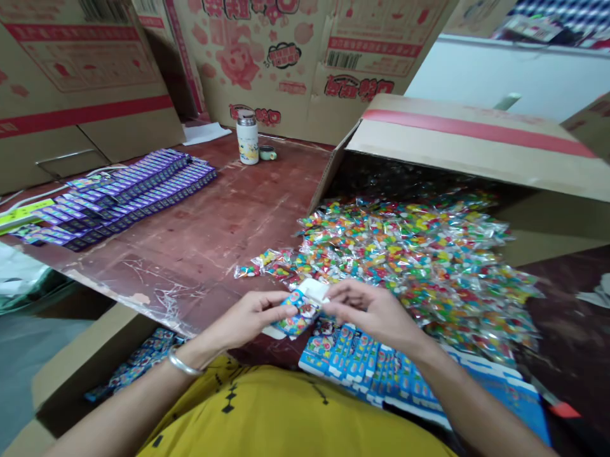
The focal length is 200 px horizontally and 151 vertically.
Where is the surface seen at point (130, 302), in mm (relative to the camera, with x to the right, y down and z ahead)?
(-341, 192, 355)

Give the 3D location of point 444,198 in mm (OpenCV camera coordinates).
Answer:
(322, -94, 505)

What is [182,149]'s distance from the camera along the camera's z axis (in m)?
0.718

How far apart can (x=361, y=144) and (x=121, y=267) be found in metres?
0.569

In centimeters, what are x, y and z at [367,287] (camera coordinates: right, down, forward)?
(8.0, 10.3, 27.5)

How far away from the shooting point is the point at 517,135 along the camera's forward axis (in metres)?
0.366

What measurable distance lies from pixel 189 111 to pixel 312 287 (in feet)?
3.809

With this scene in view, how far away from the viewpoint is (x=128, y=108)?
55.1cm

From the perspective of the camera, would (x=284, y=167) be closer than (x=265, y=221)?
No

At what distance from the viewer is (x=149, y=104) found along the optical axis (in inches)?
22.67

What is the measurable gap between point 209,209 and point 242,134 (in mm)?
331

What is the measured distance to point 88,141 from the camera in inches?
20.59

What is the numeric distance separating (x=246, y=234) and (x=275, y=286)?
0.186 metres

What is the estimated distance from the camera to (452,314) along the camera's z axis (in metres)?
0.406

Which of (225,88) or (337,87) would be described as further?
(225,88)

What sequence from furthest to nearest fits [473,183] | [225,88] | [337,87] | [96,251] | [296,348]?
[225,88], [337,87], [473,183], [96,251], [296,348]

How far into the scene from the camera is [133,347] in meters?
0.761

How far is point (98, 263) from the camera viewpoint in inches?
15.60

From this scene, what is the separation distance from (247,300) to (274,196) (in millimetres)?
445

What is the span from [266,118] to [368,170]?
0.556 metres

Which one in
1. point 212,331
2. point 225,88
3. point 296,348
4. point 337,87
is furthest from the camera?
point 225,88

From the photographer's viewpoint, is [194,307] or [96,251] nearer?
[194,307]

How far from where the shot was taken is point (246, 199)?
59.8cm
